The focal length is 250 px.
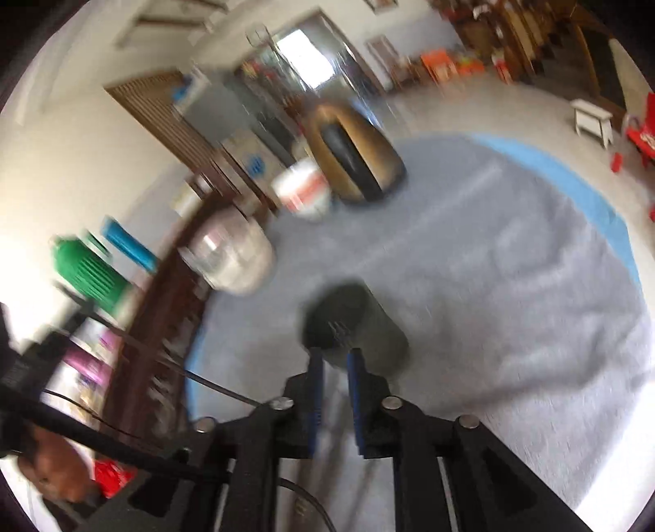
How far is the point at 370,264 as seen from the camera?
381mm

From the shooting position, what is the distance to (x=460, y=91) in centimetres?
194.2

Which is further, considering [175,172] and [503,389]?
[175,172]

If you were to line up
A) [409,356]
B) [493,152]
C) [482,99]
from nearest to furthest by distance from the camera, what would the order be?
[409,356] → [493,152] → [482,99]

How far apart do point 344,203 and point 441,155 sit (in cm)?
24.2

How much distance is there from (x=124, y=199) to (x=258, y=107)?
197.6 centimetres

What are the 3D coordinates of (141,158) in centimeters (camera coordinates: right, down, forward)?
(-171.4, -117.5, 154.8)

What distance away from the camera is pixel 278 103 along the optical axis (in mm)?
3134

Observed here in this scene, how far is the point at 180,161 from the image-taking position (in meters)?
1.960

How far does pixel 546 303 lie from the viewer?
19.1 cm

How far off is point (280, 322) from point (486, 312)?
0.326 m

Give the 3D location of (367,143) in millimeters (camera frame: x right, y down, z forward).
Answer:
(64, -261, 396)

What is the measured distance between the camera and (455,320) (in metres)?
0.253

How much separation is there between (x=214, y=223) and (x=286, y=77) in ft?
14.105

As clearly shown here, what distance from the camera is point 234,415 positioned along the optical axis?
14.58 inches

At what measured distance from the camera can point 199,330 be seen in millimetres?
648

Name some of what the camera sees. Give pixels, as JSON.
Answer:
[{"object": "dark round holder", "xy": [357, 323]}]

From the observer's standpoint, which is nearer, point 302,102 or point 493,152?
point 493,152
